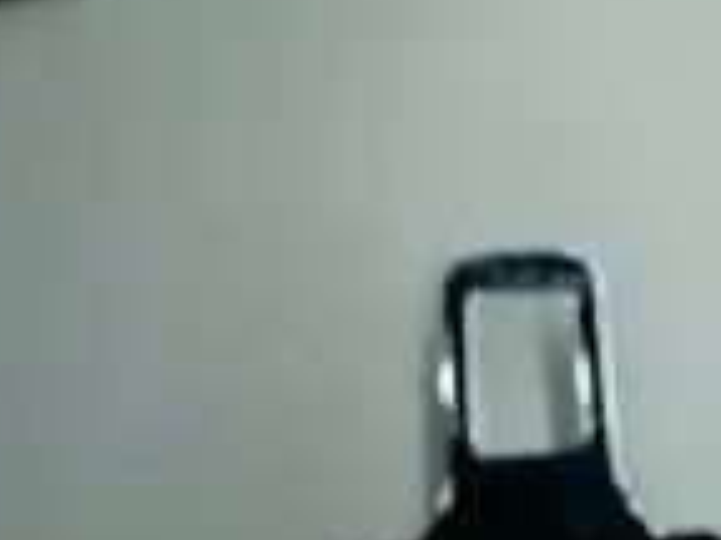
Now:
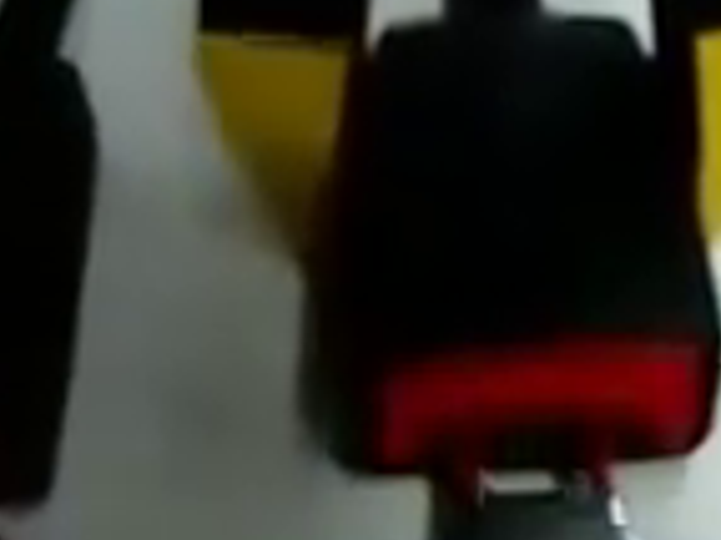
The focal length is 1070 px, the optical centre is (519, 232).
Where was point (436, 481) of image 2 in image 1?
out of view
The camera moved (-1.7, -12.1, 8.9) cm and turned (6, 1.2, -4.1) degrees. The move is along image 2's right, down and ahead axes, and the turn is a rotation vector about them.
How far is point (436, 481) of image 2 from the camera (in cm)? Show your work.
In image 1: out of view, so can't triangulate
Depth by eye ≈ 14.1 cm
